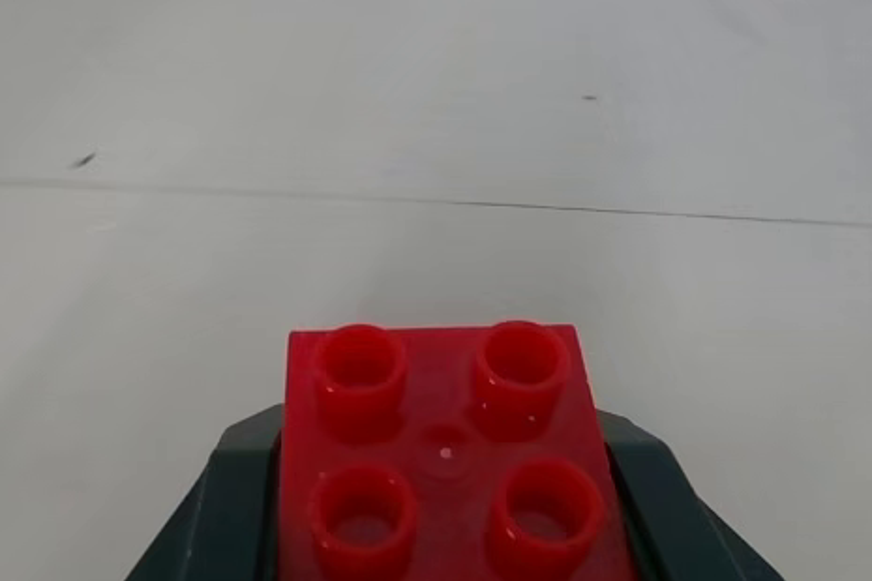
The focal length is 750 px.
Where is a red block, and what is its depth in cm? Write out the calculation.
Location: (458, 576)
Endpoints: (281, 520), (620, 516)
Span in the image = √((620 - 281)² + (520 - 516)²) = 339 px
True span ≈ 3.1 cm
Distance from the camera = focal length · true span / span in the image = 750 · 3.1 / 339 = 6.9 cm
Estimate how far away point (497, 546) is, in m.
0.06
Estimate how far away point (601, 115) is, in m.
0.18
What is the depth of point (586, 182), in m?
0.17
